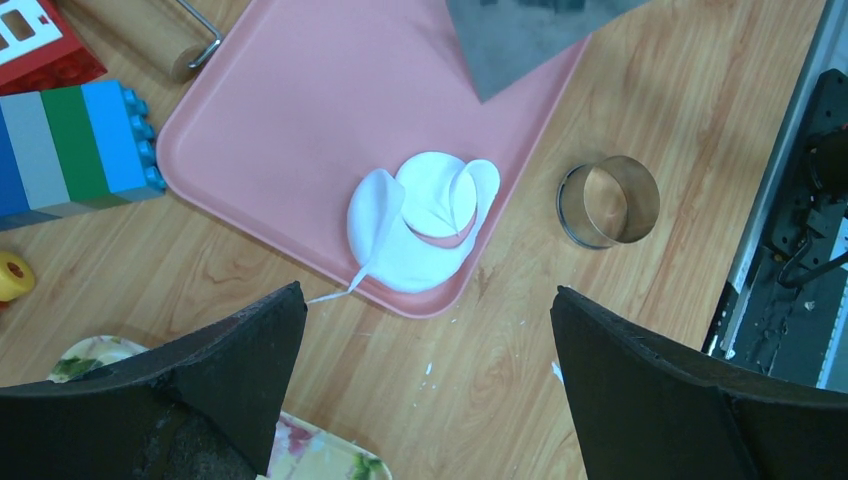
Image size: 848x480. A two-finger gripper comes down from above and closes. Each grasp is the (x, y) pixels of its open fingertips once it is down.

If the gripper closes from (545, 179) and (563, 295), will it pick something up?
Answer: No

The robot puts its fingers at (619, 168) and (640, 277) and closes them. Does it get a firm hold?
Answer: No

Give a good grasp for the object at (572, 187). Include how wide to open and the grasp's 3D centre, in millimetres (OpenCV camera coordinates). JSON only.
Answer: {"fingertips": [[565, 154], [590, 266]], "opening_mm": 90, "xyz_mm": [114, -26, 338]}

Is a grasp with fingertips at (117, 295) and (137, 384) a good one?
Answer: Yes

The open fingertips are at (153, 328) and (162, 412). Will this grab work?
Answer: No

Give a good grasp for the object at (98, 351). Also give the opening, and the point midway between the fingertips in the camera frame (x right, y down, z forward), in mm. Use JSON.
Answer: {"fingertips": [[49, 365], [152, 332]], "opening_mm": 56, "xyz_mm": [-198, 63, 257]}

